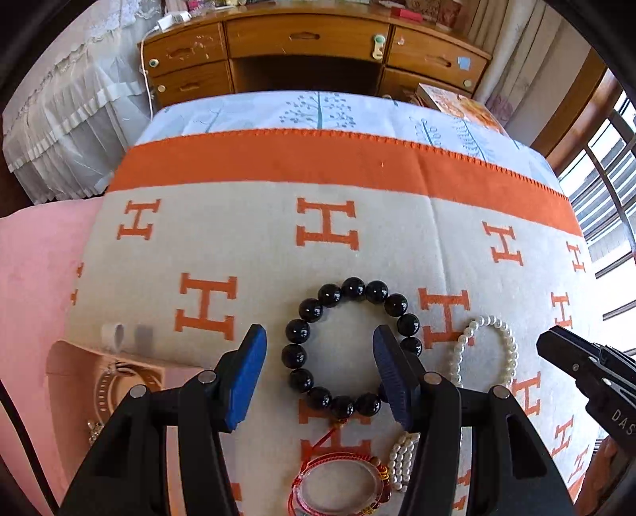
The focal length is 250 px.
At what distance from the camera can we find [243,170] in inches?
7.84

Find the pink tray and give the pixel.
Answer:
[71,357]

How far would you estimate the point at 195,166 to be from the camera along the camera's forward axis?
201 mm

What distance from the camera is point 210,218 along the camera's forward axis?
7.09 inches

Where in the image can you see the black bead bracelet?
(350, 345)

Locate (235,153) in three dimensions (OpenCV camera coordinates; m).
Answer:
(-0.077, -0.111, 0.207)

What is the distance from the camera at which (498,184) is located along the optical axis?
0.700 ft

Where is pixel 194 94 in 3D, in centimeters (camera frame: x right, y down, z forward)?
(-45.0, -64.8, 64.8)

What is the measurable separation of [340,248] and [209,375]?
0.124 meters

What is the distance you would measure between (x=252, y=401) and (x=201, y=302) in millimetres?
75

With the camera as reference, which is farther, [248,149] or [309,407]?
[248,149]

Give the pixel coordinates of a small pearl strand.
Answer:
(404, 456)

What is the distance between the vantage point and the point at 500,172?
0.223 meters

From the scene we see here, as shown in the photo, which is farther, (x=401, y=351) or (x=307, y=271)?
(x=307, y=271)

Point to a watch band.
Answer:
(115,381)

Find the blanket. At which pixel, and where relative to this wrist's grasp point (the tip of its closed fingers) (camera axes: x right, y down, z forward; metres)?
(278, 237), offset (-0.028, -0.058, 0.045)

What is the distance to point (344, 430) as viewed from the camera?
0.426 ft

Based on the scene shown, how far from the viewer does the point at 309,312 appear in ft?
0.481

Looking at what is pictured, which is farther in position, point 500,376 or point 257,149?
point 257,149

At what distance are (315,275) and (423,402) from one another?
0.113 metres

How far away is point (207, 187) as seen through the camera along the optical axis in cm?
19.2

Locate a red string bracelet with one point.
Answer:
[338,484]

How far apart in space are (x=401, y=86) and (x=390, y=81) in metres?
0.039
